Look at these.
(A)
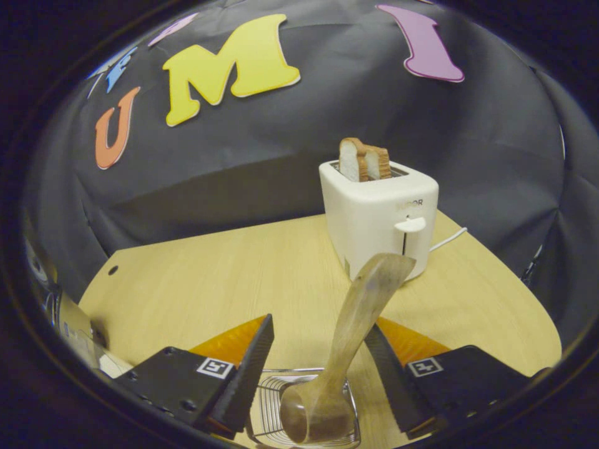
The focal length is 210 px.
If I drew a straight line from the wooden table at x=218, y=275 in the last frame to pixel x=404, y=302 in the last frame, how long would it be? 0.329 metres
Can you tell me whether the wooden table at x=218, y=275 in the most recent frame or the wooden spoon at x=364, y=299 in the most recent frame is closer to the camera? the wooden spoon
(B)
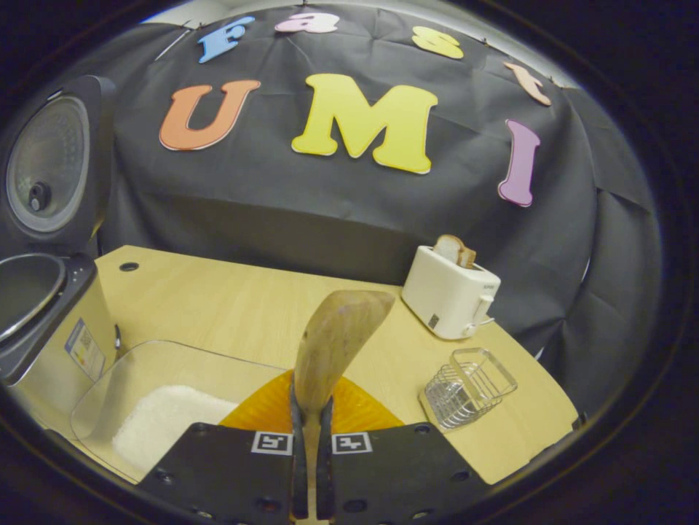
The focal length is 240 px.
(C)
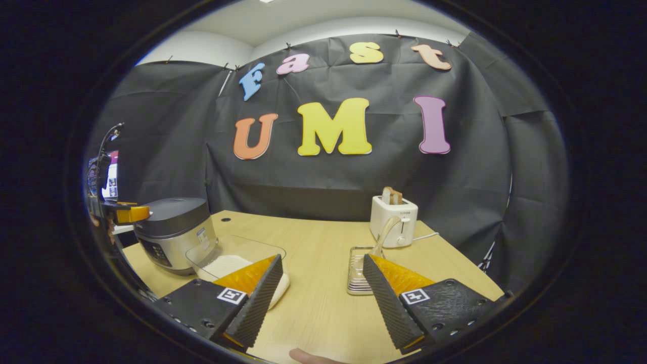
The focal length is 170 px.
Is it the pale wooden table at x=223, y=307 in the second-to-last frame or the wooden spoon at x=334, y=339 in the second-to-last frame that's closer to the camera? the wooden spoon
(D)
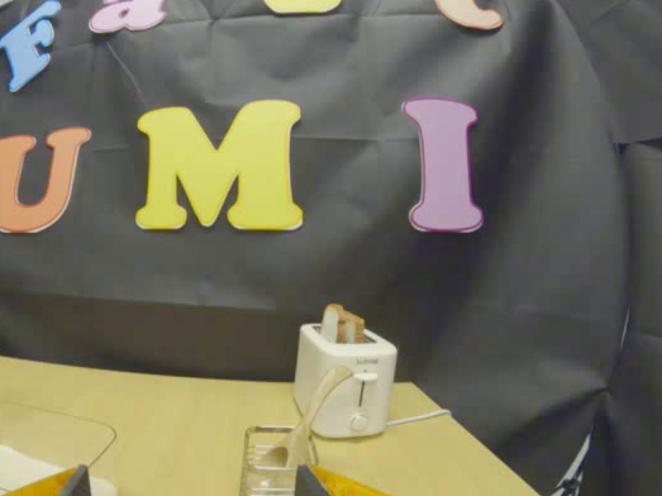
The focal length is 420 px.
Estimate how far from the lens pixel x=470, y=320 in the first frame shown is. 0.167 metres
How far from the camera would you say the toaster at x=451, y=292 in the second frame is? 0.439 metres
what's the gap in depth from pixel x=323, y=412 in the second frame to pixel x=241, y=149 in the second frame 0.447 metres
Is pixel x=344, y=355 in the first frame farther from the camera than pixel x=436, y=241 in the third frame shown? no
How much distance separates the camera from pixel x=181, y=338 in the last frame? 0.806 metres
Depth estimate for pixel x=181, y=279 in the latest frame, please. 0.806 metres
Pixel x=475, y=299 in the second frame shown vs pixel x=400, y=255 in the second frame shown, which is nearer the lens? pixel x=475, y=299 in the second frame shown
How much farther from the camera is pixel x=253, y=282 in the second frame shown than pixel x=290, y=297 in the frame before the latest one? 0.234 metres
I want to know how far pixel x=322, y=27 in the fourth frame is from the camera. 0.861 metres
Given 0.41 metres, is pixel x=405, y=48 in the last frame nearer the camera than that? no
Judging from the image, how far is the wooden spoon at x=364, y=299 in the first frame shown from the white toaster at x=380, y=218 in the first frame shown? 0.138 metres
